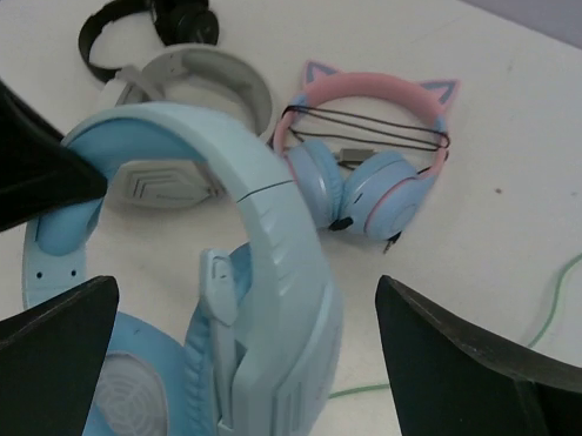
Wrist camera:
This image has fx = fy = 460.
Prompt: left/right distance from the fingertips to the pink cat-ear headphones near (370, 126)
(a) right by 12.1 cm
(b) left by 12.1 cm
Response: (a) right by 12.1 cm

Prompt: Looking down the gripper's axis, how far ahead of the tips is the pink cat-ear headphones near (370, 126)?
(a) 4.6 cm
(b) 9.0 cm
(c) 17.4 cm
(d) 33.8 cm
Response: (d) 33.8 cm

